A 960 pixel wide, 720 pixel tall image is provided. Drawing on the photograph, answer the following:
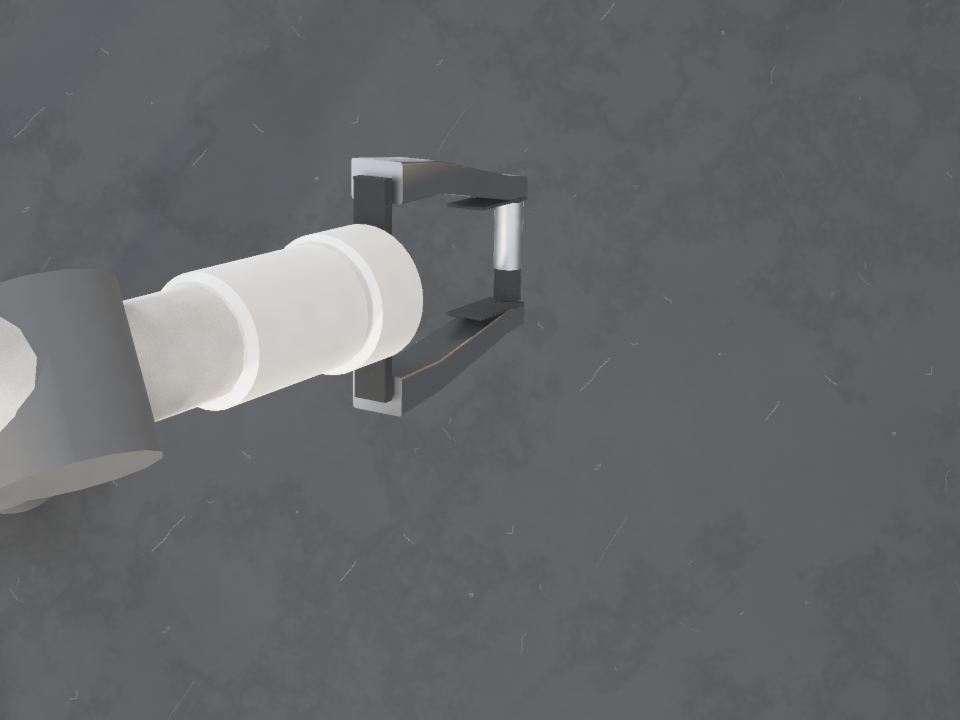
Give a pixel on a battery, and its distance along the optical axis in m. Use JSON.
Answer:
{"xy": [508, 252], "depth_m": 0.722}

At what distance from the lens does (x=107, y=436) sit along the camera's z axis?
0.455m

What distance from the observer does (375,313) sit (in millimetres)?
587

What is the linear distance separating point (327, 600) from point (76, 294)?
1.326ft

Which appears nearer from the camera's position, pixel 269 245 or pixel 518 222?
pixel 518 222

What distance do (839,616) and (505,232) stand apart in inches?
12.05

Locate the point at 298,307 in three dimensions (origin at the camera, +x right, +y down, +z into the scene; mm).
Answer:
(-68, -20, 548)

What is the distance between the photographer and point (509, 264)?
72.4 centimetres

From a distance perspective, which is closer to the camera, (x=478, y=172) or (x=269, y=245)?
(x=478, y=172)

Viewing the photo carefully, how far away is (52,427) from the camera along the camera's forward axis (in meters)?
0.450

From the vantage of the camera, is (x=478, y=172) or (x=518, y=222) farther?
(x=518, y=222)

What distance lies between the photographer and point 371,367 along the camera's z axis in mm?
637

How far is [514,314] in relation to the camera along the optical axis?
724mm

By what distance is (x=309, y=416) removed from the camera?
85.1 cm

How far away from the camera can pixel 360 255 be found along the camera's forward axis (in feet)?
1.926

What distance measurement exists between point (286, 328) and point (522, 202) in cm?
21.2

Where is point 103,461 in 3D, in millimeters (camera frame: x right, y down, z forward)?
(-119, 32, 461)

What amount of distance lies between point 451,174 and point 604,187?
9.54 inches
